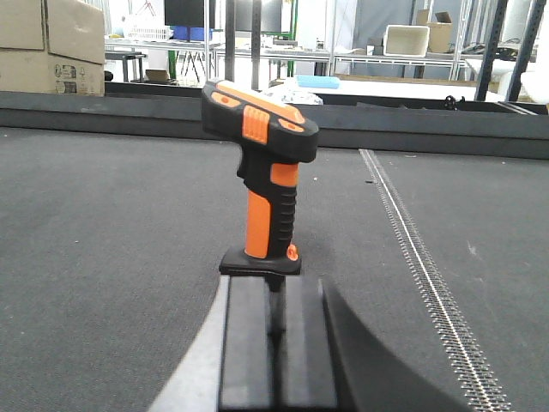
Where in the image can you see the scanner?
(267, 172)

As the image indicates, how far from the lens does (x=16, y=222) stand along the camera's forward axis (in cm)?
51.6

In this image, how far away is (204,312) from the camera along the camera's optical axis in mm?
370

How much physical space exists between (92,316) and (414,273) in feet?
1.028

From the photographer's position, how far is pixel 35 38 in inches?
35.31

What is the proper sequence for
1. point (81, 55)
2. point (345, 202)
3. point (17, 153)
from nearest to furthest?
point (345, 202)
point (17, 153)
point (81, 55)

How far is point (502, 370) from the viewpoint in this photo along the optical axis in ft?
1.055

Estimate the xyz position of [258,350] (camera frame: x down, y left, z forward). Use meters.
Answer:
(0.033, 0.003, 0.089)

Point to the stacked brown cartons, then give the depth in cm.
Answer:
[51, 44], 93.0 cm

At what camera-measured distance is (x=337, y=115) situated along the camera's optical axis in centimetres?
88.2

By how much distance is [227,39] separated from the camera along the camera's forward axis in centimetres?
193.1

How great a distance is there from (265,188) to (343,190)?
312mm

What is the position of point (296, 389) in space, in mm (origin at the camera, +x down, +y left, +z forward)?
(37, -4, 81)

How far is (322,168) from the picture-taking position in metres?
0.763

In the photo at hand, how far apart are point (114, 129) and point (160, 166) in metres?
0.264

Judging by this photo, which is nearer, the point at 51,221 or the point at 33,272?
the point at 33,272

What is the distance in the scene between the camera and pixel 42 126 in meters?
0.940

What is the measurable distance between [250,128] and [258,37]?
5.589ft

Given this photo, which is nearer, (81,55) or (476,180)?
(476,180)
